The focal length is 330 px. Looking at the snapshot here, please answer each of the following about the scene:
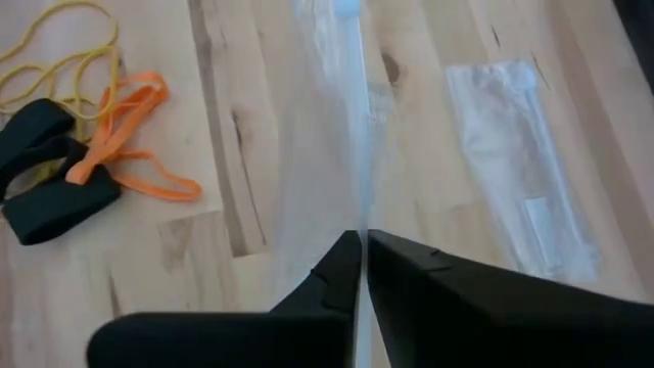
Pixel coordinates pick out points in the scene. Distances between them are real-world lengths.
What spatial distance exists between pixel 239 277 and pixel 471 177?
0.17 metres

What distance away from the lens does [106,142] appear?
19.3 cm

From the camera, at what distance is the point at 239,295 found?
7.79 inches

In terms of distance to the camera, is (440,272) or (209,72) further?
(209,72)

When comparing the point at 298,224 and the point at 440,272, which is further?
the point at 298,224

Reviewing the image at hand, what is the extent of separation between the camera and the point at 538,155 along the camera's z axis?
0.810 ft

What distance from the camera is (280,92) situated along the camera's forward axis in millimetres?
229

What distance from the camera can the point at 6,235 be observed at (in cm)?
18.7

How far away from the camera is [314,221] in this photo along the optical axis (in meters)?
0.21

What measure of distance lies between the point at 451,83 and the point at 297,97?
0.12 meters

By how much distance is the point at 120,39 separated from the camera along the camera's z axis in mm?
220

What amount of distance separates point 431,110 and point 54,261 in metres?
0.26

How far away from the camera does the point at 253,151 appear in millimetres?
218

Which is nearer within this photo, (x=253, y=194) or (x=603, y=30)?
(x=253, y=194)

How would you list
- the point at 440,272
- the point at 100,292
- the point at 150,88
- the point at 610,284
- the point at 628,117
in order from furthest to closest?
1. the point at 628,117
2. the point at 610,284
3. the point at 150,88
4. the point at 100,292
5. the point at 440,272

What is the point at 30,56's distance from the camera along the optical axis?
20.9cm

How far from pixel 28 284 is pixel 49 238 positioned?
3.0 centimetres

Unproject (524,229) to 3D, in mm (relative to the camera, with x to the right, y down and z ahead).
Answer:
(138, 31, 232)

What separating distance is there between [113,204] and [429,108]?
220 millimetres

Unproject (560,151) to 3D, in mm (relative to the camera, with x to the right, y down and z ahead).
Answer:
(178, -26, 252)

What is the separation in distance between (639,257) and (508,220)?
107 mm

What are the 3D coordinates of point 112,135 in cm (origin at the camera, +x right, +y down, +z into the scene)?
(-13.0, -3.1, 19.9)

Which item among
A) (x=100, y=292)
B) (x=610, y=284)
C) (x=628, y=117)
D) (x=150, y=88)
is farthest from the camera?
(x=628, y=117)
